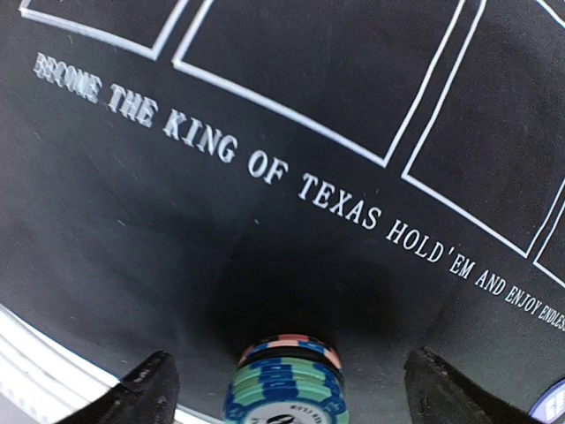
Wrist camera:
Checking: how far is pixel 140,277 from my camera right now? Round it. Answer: 9 cm
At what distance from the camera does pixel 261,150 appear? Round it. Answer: 8 cm
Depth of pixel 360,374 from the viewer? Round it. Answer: 11 cm
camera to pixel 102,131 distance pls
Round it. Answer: 8 cm
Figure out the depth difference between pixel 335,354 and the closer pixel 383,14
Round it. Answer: 3 cm
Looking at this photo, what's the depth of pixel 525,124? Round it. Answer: 8 cm
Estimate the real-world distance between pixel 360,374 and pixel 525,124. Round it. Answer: 12 cm
